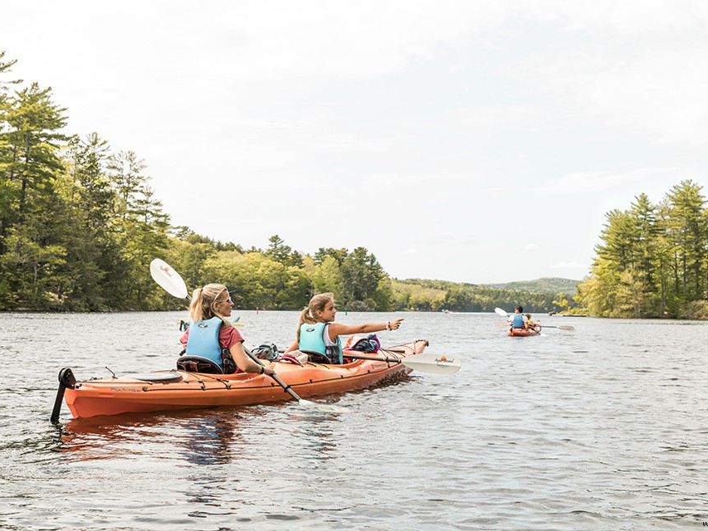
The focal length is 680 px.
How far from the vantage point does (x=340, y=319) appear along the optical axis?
7875cm

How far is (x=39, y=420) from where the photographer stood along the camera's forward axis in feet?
27.1

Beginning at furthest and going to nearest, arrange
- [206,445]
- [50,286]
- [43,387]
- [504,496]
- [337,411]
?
[50,286], [43,387], [337,411], [206,445], [504,496]

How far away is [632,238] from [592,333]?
4626cm

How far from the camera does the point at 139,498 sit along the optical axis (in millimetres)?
5108

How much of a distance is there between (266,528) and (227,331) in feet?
14.8

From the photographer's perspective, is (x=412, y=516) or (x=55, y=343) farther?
(x=55, y=343)

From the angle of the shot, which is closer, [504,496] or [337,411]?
[504,496]

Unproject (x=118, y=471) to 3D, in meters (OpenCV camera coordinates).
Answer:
(-2.06, 1.80, 5.92)

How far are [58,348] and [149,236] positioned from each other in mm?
52119

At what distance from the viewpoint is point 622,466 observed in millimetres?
6476

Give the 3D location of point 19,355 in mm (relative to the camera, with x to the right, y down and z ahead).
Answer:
(-8154, 2196, 16515)

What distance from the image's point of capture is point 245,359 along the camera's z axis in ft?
28.9

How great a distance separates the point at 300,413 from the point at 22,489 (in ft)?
14.5

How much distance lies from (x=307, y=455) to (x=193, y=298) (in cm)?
293

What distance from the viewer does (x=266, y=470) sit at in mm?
6185

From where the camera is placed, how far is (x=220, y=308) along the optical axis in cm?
867

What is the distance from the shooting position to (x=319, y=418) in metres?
9.02

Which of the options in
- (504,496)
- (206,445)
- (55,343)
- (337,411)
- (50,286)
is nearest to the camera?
(504,496)

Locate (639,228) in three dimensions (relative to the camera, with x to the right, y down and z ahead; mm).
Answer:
(33004, -4265, 78191)

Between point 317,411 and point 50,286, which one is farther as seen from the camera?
point 50,286

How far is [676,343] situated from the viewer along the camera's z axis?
2782 cm

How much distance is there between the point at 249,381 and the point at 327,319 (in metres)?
2.14
